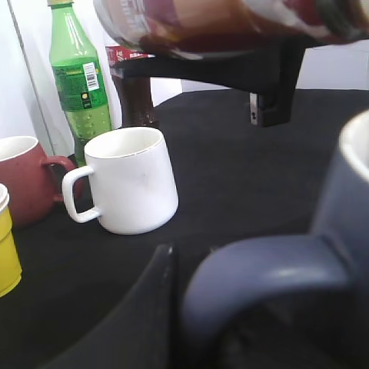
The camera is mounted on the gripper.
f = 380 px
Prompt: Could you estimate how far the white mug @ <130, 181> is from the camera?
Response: approx. 36.2 cm

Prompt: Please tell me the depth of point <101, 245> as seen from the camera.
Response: approx. 37.1 cm

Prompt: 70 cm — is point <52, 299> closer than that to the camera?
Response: yes

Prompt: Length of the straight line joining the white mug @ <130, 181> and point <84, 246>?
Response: approx. 7.9 cm

